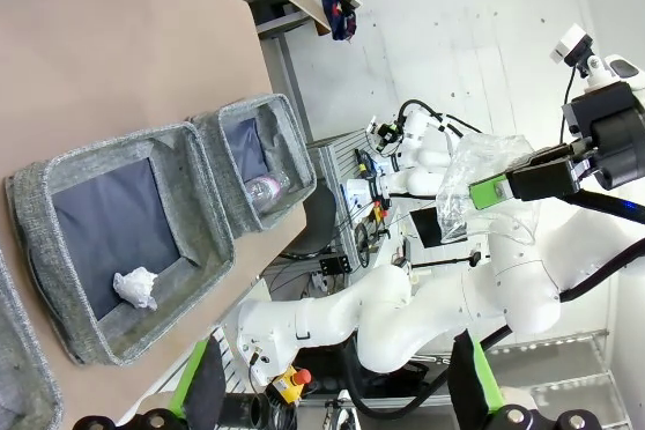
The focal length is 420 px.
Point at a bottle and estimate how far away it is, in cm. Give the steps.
Pixel: (266, 190)
Edge pixels: (263, 176), (276, 203)
Span in pixels = sqrt((276 - 263)**2 + (203 - 176)**2) = 30 px
True span ~ 6.1 cm
Depth = focal length * true span / span in pixels = 420 * 6.1 / 30 = 85.4 cm
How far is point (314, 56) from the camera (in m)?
3.424
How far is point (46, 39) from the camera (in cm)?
39.9
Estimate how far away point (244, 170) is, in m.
0.818
